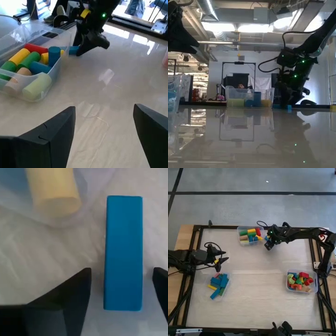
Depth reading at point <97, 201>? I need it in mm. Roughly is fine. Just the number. 111
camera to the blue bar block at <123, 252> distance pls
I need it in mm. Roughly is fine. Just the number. 90
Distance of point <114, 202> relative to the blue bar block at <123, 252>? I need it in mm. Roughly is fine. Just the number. 32
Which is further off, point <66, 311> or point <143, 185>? point <143, 185>
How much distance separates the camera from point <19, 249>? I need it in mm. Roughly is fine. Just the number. 119
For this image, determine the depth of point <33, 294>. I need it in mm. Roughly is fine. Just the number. 114
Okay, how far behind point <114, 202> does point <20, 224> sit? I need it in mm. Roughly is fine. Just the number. 28
